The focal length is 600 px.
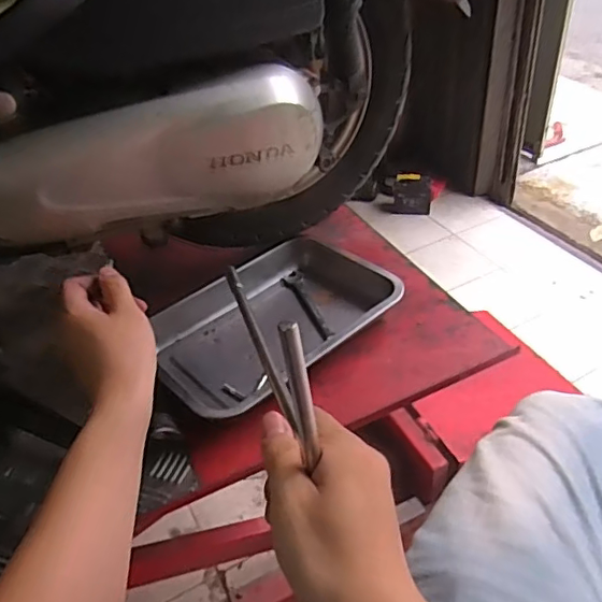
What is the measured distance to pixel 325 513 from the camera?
0.31 meters

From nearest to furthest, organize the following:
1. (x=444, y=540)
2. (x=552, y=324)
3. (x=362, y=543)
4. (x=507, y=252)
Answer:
(x=362, y=543) < (x=444, y=540) < (x=552, y=324) < (x=507, y=252)

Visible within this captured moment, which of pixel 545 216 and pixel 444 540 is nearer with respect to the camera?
pixel 444 540

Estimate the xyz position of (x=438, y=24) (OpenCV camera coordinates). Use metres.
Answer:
(0.415, -0.839, 1.814)

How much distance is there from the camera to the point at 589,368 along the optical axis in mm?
1463

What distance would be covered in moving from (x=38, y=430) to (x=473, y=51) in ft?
5.30

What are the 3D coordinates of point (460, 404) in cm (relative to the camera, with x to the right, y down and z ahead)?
(29.9, 19.4, 111.7)

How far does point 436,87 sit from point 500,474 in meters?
1.64

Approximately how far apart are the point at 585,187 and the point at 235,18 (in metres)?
1.93

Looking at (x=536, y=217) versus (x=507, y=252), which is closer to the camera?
(x=507, y=252)

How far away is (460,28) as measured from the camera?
69.65 inches

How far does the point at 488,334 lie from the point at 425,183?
1274 mm

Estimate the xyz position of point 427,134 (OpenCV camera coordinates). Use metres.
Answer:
(0.440, -0.579, 2.085)

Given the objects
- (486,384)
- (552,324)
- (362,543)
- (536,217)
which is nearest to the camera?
(362,543)

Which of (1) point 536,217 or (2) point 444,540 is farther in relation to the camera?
(1) point 536,217

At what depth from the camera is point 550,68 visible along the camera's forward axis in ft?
6.47

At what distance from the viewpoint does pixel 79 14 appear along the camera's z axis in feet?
1.60

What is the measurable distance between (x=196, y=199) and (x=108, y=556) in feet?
1.05

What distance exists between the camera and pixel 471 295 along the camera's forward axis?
1.69m

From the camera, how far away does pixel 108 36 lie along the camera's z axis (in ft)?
1.69

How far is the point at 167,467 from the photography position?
61.5 centimetres

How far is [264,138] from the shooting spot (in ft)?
1.85

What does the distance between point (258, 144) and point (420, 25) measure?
4.976ft
